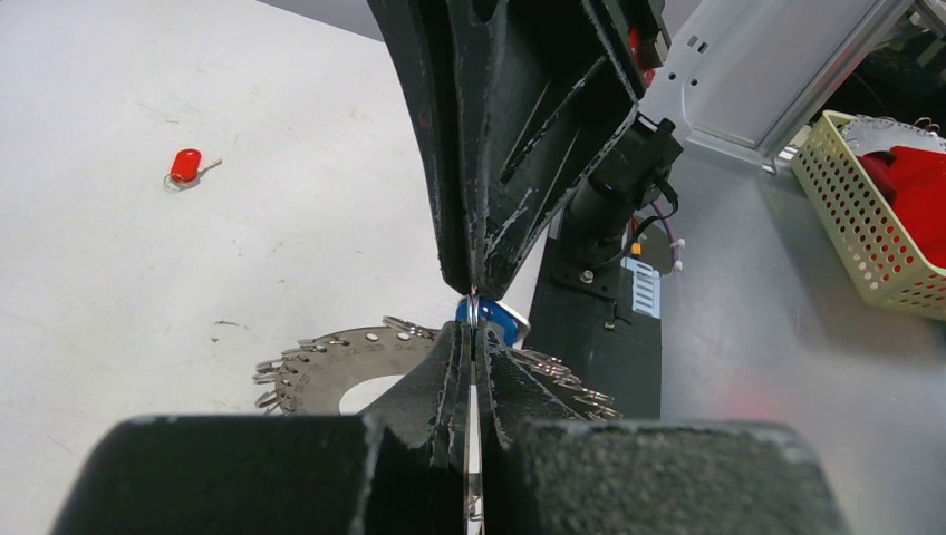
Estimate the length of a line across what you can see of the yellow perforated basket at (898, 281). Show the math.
True size ≈ 7.5 cm
Edge pixels: (835, 246), (892, 211)
Size in the image = √((892 - 835)² + (246 - 211)²) = 67 px
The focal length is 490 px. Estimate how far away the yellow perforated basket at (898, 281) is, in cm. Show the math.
Distance = focal length · true size / size in the image = 490 · 7.5 / 67 = 54.9 cm
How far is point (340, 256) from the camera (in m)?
0.43
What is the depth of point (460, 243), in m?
0.14
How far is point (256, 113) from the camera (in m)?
0.53
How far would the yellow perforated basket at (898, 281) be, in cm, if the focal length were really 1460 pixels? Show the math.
Distance = focal length · true size / size in the image = 1460 · 7.5 / 67 = 163.4 cm
